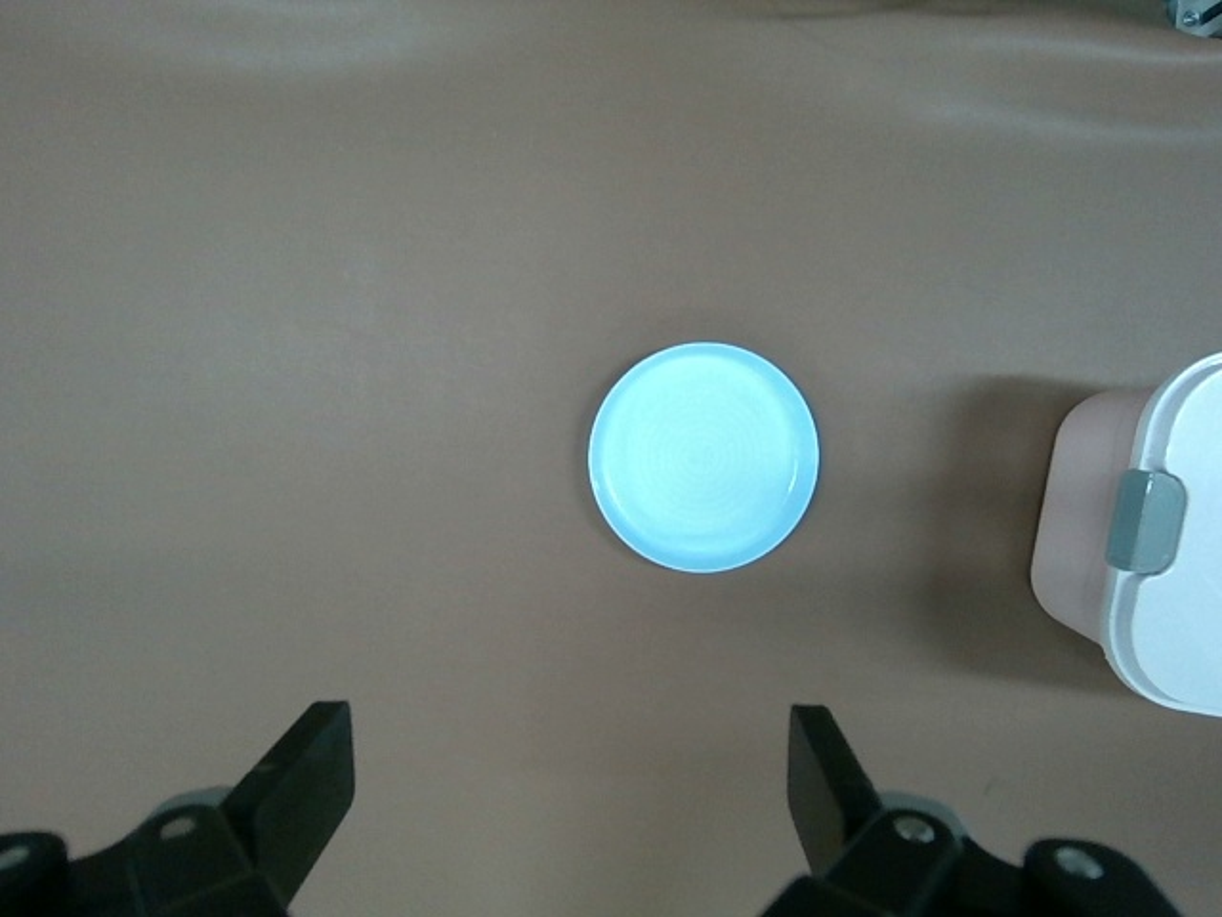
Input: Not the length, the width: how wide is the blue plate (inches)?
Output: 7.3 inches
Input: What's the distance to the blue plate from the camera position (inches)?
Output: 24.1 inches
